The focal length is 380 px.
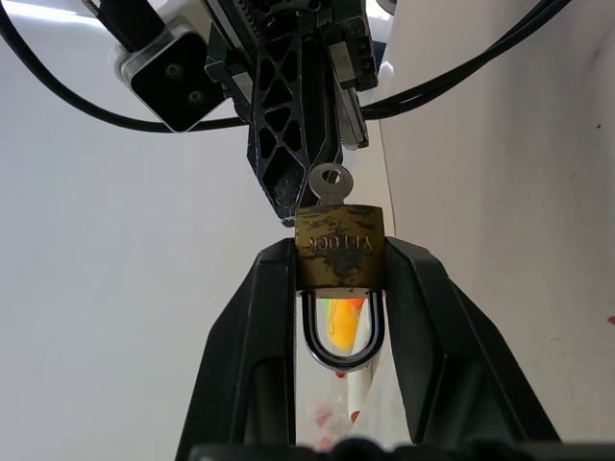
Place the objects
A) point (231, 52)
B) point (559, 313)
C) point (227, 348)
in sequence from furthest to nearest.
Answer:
point (559, 313), point (231, 52), point (227, 348)

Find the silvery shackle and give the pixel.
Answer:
(342, 341)

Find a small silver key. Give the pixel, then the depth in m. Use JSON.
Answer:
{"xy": [331, 182], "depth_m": 0.109}

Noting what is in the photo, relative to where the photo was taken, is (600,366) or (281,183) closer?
(281,183)

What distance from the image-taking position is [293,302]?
0.073m

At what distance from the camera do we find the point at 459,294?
2.84 inches

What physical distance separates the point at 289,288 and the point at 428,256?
0.107ft

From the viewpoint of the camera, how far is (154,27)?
0.532 ft

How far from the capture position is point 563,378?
0.170 meters

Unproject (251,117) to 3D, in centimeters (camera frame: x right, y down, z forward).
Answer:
(-1.8, -3.8, 12.6)

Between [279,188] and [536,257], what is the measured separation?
0.515 ft

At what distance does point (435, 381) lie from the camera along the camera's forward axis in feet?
0.208

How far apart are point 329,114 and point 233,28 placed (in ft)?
0.161

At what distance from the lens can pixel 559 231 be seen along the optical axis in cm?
18.6

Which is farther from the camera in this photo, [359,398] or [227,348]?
[359,398]

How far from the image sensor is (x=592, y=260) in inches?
6.46

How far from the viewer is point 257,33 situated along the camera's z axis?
5.34 inches

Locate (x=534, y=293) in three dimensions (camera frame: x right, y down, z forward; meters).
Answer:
(0.119, 0.032, 0.197)

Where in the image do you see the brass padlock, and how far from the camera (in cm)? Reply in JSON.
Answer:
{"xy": [338, 245], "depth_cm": 9.3}

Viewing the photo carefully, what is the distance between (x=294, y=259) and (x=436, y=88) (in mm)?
136
